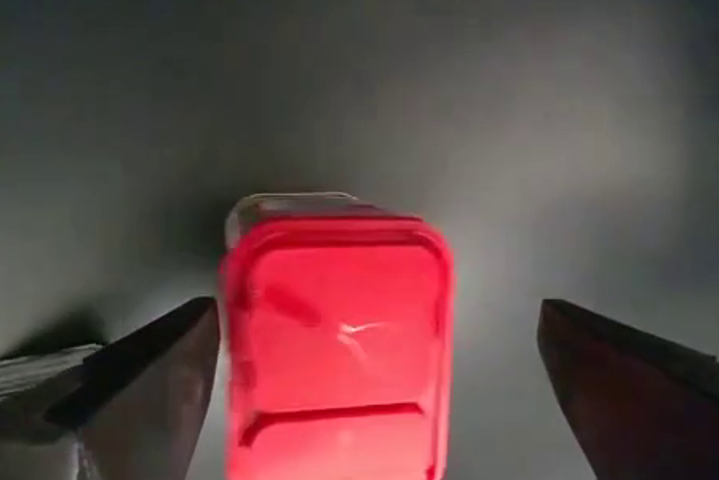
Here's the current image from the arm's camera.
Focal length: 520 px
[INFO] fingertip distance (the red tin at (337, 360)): 1.4cm
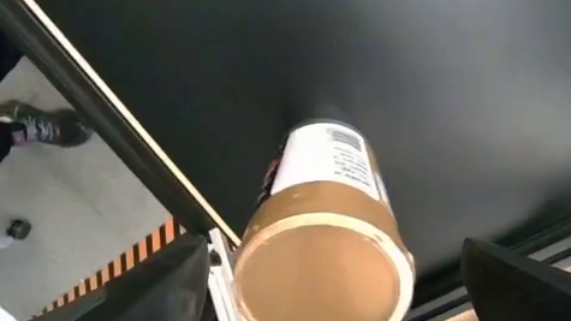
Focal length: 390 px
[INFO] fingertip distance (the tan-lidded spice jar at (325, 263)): 1.5cm
